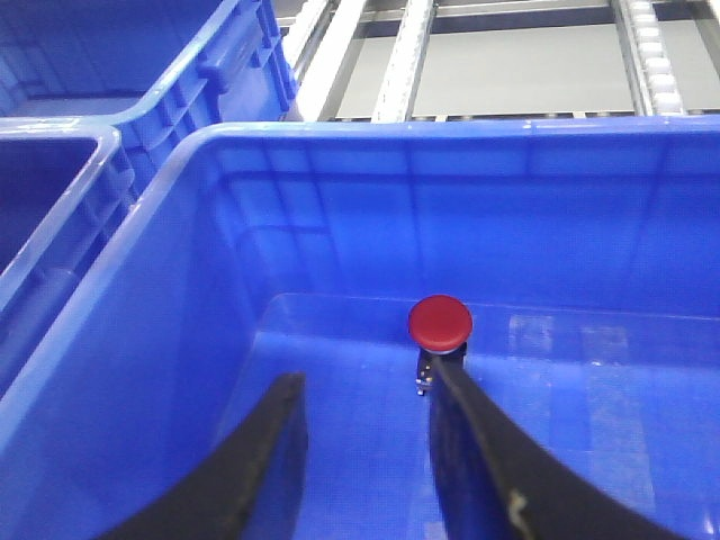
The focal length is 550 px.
<question>The blue crate at <281, 248> sideways from the fingers: how far?</question>
<answer>Left by 2.3 inches.</answer>
<question>Depth reading at the blue crate at <281, 248>?</question>
<answer>15.9 inches.</answer>
